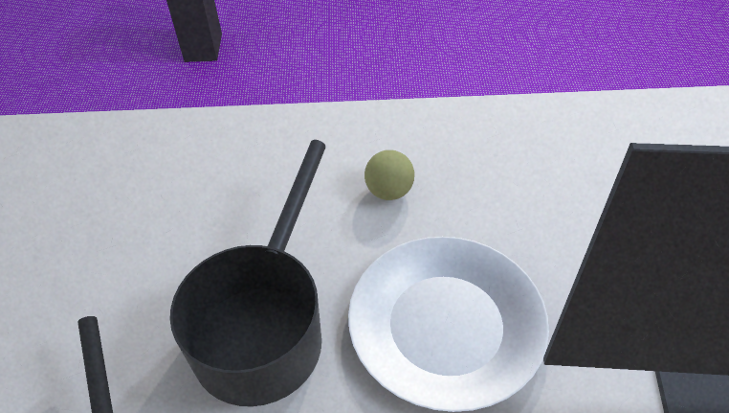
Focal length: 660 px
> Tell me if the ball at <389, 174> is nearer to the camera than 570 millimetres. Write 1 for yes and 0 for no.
0
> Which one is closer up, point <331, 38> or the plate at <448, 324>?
plate at <448, 324>
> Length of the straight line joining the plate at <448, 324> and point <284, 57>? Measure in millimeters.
1987
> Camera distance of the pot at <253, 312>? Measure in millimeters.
851
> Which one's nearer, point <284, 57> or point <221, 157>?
point <221, 157>
